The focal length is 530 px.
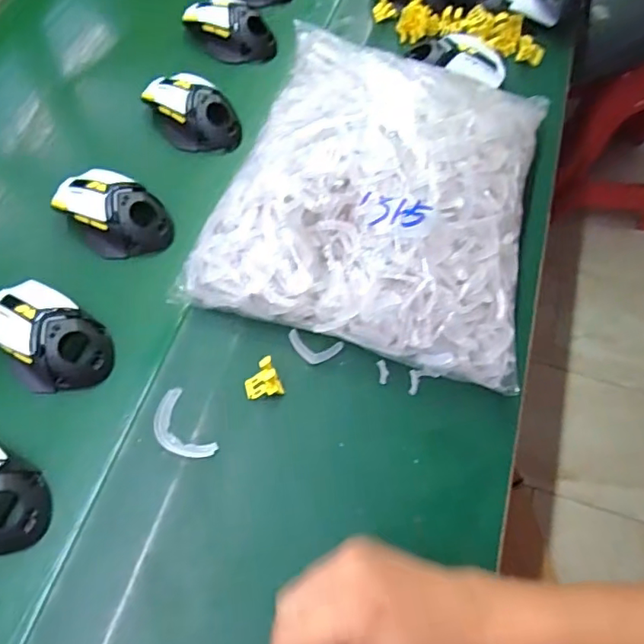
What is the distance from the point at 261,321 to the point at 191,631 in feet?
0.79

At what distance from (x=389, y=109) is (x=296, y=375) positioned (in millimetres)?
253

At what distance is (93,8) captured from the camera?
28.75 inches

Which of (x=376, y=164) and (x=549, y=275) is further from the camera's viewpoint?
(x=549, y=275)

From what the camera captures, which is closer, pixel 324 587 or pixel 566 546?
pixel 324 587

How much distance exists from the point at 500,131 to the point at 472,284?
0.518ft

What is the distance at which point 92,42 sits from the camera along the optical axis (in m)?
0.73

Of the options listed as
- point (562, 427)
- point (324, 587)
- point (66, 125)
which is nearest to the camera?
point (324, 587)

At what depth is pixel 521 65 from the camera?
2.193 feet

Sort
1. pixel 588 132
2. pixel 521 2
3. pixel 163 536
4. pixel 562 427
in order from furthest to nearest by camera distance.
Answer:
pixel 588 132 > pixel 562 427 > pixel 521 2 > pixel 163 536

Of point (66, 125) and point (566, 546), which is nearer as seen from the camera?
point (66, 125)

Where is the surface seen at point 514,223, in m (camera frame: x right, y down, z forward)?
(0.170, -0.087, 0.467)

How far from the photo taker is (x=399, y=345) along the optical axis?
43.3 centimetres

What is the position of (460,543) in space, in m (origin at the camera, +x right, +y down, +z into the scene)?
(0.104, 0.166, 0.398)

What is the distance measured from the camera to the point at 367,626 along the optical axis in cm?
29.3

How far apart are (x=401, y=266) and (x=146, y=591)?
30.5 centimetres

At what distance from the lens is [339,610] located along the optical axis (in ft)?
0.98

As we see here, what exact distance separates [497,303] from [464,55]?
33.2 centimetres

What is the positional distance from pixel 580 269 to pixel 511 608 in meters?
1.24

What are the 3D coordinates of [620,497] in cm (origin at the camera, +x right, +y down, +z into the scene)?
(62.0, 36.5, 110.5)

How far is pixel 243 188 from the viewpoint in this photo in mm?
466

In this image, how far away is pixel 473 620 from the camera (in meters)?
0.31

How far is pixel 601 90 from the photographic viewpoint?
1.25 m
